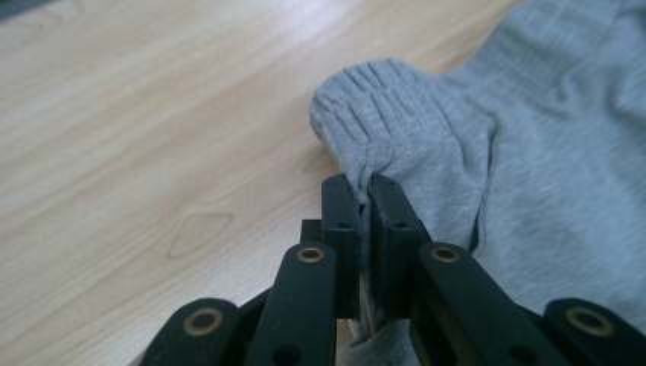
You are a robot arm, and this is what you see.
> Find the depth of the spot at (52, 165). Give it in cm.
About 15.6 cm.
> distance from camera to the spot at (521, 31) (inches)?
About 6.8 in.
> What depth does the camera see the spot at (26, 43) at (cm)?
About 18.9 cm.
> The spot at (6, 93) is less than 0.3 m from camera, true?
Yes.
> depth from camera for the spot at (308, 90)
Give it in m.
About 0.175 m.
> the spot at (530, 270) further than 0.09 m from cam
Yes.
